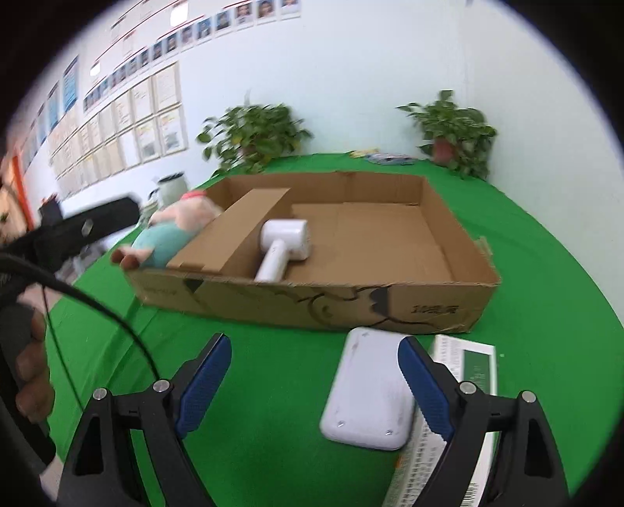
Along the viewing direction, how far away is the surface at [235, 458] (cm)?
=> 13.6 centimeters.
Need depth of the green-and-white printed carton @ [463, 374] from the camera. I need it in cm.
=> 14.5 centimeters.
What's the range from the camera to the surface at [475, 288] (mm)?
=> 170 millimeters.
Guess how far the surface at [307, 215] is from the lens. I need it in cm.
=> 46.1 centimeters.
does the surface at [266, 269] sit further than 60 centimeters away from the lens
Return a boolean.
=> False
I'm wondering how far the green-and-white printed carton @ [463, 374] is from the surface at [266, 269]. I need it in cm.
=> 22.8 centimeters.
